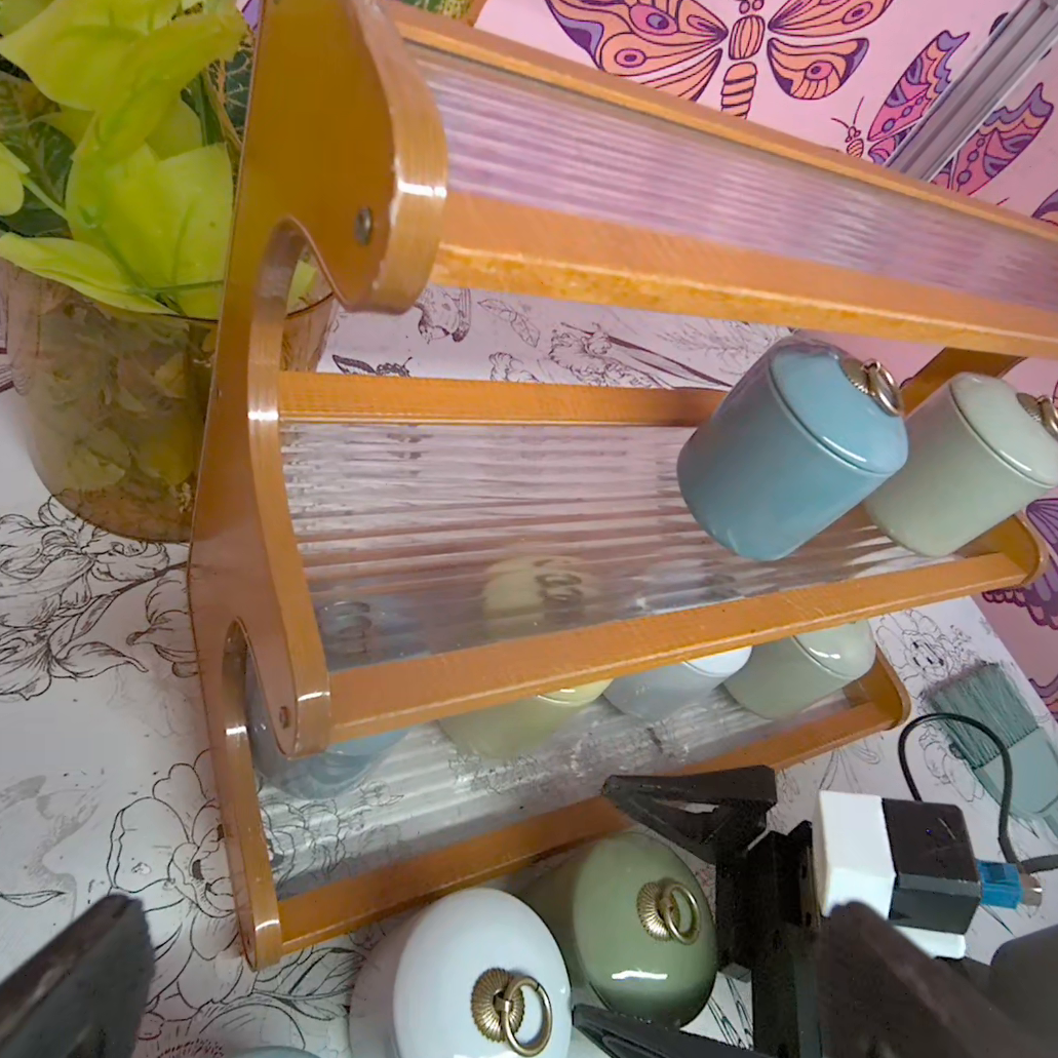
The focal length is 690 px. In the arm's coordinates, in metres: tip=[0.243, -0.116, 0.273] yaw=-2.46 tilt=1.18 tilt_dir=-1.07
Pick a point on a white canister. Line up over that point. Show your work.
White canister: pixel (462, 1027)
Spot straight below the gripper: (277, 1050)
Error right in the image ≈ 0.066 m
Error up in the image ≈ 0.008 m
Image right, in the arm's axes = (cos(yaw), sin(yaw)) = (cos(-2.46), sin(-2.46)) = (-0.777, -0.630)
Image up, in the arm's axes = (-sin(yaw), cos(yaw)) = (0.630, -0.777)
Move = error right * image right + error up * image up = 0.066 * (-0.777, -0.630) + 0.008 * (0.630, -0.777) = (-0.046, -0.048) m
New position = tip + move = (0.243, -0.116) + (-0.046, -0.048) = (0.197, -0.164) m
Length of the move = sqrt((-0.046)^2 + (-0.048)^2) = 0.066 m
Lined up before the move (within 0.02 m)? 0.066 >= 0.02, so no
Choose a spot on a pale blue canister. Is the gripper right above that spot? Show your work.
Pale blue canister: pixel (804, 437)
Spot straight below the gripper: (277, 1050)
Error right in the image ≈ 0.158 m
Error up in the image ≈ 0.192 m
Image right, in the arm's axes = (cos(yaw), sin(yaw)) = (cos(-2.46), sin(-2.46)) = (-0.777, -0.630)
Image up, in the arm's axes = (-sin(yaw), cos(yaw)) = (0.630, -0.777)
Move = error right * image right + error up * image up = 0.158 * (-0.777, -0.630) + 0.192 * (0.630, -0.777) = (-0.002, -0.249) m
New position = tip + move = (0.243, -0.116) + (-0.002, -0.249) = (0.241, -0.365) m
Length of the move = sqrt((-0.002)^2 + (-0.249)^2) = 0.249 m
Lined up (within 0.02 m)? 0.249 >= 0.02, so no
